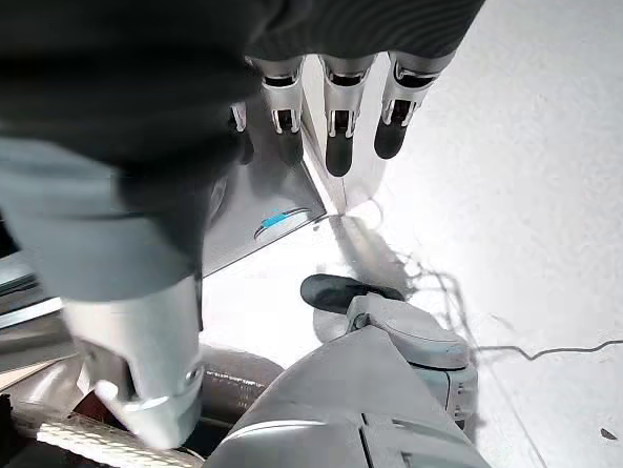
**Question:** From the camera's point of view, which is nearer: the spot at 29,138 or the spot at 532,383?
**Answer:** the spot at 29,138

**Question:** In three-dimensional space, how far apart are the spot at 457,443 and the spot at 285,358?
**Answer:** 49.1 cm

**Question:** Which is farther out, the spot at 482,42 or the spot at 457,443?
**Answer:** the spot at 482,42

